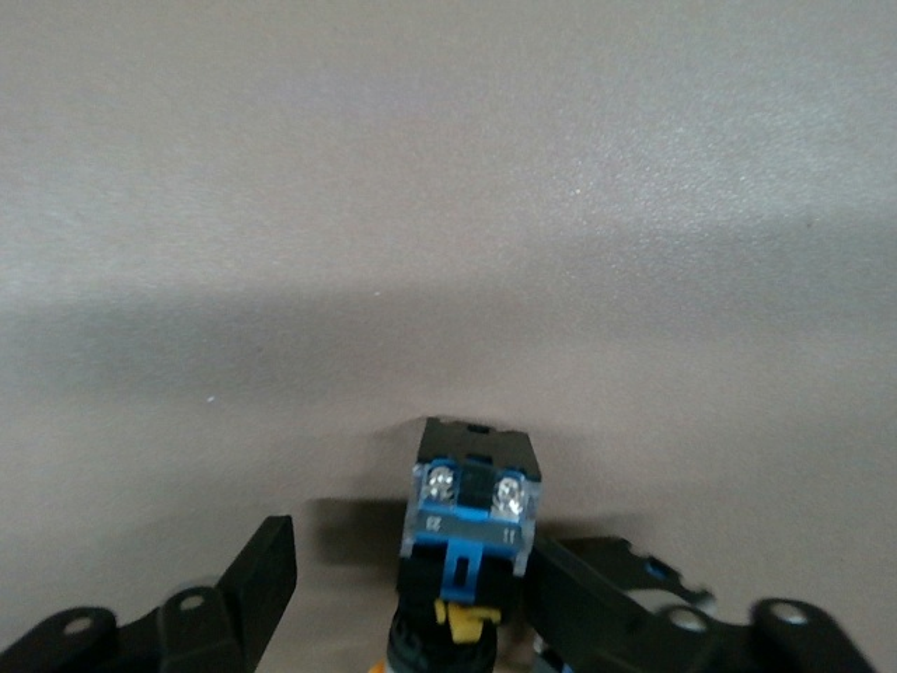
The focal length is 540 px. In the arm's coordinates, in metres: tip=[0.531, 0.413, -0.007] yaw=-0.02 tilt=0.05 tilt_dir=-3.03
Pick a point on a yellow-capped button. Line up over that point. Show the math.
Yellow-capped button: at (470, 526)
Spot straight below the gripper: (416, 536)
Error right in the image ≈ 0.018 m
Error up in the image ≈ 0.023 m
Image right, in the arm's axes = (cos(yaw), sin(yaw)) = (cos(-0.02), sin(-0.02)) = (1.000, -0.020)
Image up, in the arm's axes = (-sin(yaw), cos(yaw)) = (0.020, 1.000)
Move = error right × image right + error up × image up = 0.018 × (1.000, -0.020) + 0.023 × (0.020, 1.000) = (0.018, 0.023) m
Goal = tip + move = (0.531, 0.413) + (0.018, 0.023) = (0.549, 0.436) m
Length of the move = √(0.018² + 0.023²) = 0.029 m
Already lined up (within 0.02 m)? 0.029 ≥ 0.02, so no
